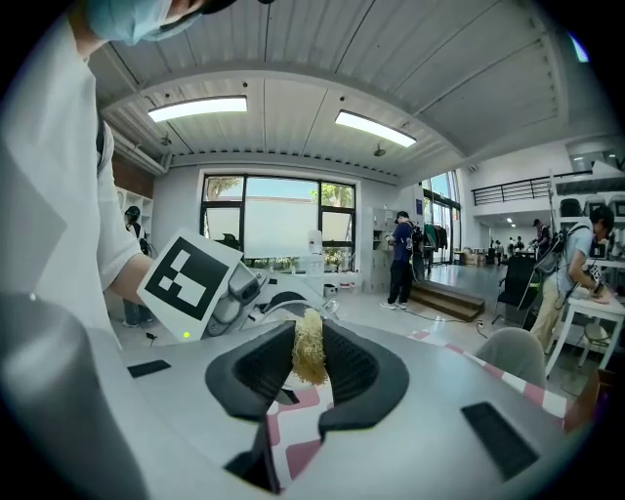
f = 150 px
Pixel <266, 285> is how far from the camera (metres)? Approx. 0.16 m.
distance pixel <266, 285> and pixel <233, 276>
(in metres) Approx. 0.04 m.
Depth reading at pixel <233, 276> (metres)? Approx. 0.12 m.
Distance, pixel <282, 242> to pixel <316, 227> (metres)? Approx. 0.87 m.
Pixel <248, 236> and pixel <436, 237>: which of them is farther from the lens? Pixel <436, 237>.
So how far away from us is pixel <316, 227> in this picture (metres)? Approx. 3.40 m.
